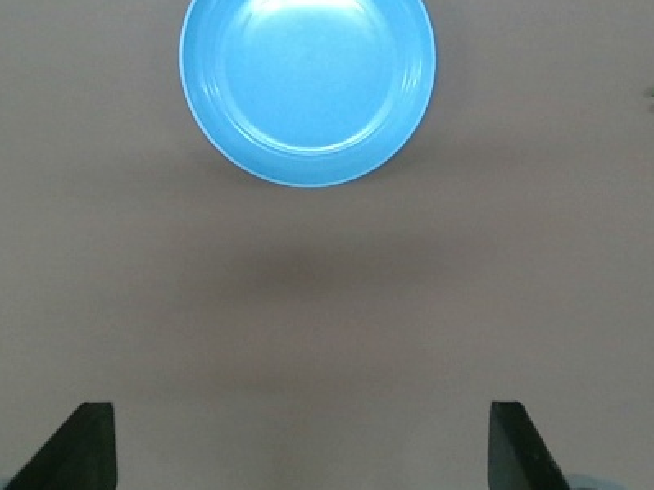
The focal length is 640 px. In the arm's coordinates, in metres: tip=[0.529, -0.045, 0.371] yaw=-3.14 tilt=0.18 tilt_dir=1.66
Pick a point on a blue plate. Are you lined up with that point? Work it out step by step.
Blue plate: at (308, 36)
Where the gripper would land: (323, 133)
Error right in the picture ~ -0.010 m
Error up in the picture ~ 0.077 m
Picture right, in the arm's axes = (cos(yaw), sin(yaw)) = (cos(-3.14), sin(-3.14)) = (-1.000, -0.002)
Picture up, in the arm's axes = (-sin(yaw), cos(yaw)) = (0.002, -1.000)
Move = error right * picture right + error up * picture up = -0.010 * (-1.000, -0.002) + 0.077 * (0.002, -1.000) = (0.010, -0.077) m
New position = tip + move = (0.529, -0.045) + (0.010, -0.077) = (0.539, -0.122) m
Length of the move = sqrt(0.010**2 + (-0.077)**2) = 0.078 m
Lined up (within 0.02 m)? 0.078 >= 0.02, so no
